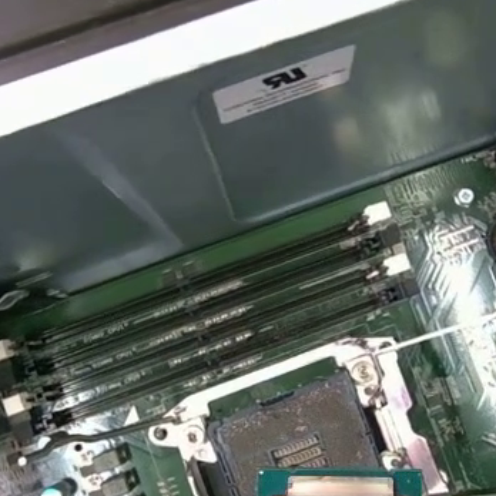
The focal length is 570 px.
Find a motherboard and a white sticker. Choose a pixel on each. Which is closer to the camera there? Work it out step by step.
Motherboard: pixel (424, 322), depth ≈ 22.8 cm
White sticker: pixel (328, 70), depth ≈ 11.7 cm
Depths: 11.7 < 22.8
Answer: white sticker
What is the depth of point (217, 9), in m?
0.076
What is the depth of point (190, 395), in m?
0.221
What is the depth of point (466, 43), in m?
0.130
